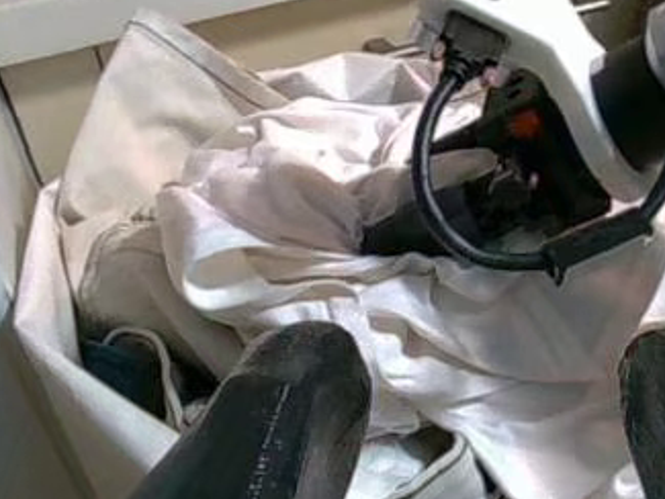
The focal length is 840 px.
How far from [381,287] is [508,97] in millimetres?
85

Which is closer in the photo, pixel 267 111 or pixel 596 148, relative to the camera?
pixel 596 148

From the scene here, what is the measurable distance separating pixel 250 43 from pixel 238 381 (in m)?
0.54

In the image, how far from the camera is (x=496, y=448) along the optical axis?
11.97 inches

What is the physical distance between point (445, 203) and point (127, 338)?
0.463 ft

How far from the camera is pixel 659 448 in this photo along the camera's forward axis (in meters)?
0.09

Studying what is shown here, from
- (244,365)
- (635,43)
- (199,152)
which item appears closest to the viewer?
(244,365)

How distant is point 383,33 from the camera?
0.64 meters

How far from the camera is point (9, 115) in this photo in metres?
0.53

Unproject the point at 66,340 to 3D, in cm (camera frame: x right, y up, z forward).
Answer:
(-10.4, -3.6, 33.9)

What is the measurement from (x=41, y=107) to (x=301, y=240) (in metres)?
0.28

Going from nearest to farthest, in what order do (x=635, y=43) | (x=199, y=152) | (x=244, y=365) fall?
(x=244, y=365), (x=635, y=43), (x=199, y=152)

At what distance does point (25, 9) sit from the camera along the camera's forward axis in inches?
20.36

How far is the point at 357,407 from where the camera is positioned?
3.73 inches

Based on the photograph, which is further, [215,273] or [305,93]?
[305,93]

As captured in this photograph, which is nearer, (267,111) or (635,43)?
(635,43)

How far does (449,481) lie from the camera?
295 millimetres

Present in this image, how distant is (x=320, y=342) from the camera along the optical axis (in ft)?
0.30

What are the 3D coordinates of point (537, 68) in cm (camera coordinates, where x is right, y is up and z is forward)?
(6.9, 6.1, 27.9)

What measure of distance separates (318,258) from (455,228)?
0.05 meters

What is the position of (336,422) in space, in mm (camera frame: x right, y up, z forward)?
(1, -18, 85)

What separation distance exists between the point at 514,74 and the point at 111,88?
0.847 feet

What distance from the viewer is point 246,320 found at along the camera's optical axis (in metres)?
0.32
